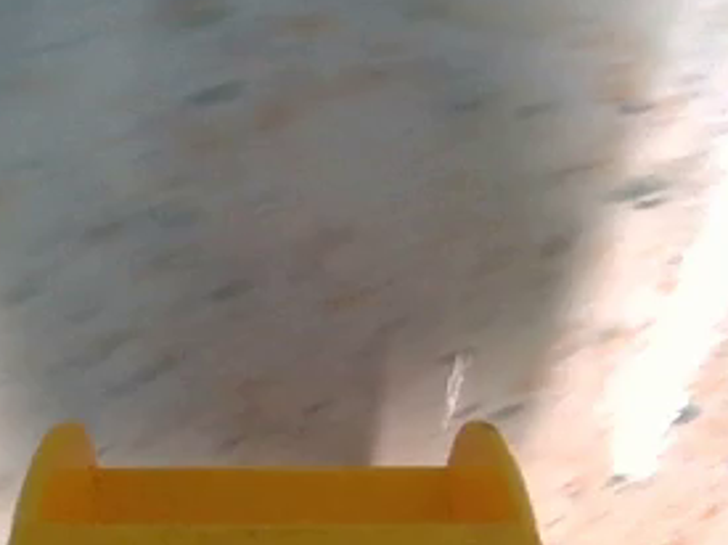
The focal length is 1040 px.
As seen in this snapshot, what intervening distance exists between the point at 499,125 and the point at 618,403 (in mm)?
33

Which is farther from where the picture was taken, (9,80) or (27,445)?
(27,445)

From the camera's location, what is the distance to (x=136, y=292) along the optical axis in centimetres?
10.4

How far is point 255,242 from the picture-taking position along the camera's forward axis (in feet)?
0.328

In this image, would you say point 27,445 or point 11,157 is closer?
point 11,157

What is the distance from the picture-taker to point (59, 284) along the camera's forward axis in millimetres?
105

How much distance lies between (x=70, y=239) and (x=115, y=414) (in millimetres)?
23

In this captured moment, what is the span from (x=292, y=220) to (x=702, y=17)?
3.9cm

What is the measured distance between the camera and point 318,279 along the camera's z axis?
4.01 inches

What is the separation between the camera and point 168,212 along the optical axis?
0.099m

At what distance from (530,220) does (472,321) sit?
0.041 feet

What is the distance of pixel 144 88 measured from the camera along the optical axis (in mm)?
92

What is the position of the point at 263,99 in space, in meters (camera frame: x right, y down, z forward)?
(-0.009, -0.015, 0.092)

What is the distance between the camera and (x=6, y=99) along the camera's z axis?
9.3 centimetres

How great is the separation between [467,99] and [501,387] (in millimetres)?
32

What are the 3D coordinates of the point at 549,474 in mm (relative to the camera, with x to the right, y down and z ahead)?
(20, 22, 113)

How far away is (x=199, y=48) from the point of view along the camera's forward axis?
0.294 feet

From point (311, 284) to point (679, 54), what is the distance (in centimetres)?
3.9

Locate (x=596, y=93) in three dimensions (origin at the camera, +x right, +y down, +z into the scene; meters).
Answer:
(0.019, -0.015, 0.090)

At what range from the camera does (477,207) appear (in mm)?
96
